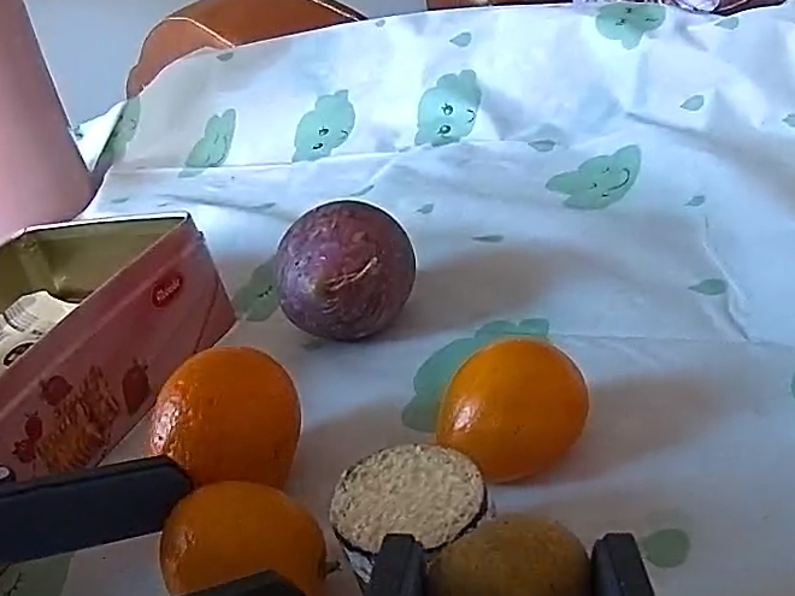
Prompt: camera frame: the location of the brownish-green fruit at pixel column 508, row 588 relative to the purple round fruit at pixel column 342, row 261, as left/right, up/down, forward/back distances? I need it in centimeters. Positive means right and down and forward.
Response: [5.3, 6.8, -12.6]

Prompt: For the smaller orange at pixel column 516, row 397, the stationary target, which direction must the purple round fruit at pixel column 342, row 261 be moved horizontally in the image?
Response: right

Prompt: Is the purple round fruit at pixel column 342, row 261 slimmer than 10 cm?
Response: yes

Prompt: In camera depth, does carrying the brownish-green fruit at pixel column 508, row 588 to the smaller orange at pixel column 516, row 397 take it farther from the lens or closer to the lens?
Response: farther

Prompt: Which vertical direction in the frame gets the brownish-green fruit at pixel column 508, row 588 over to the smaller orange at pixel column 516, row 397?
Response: up

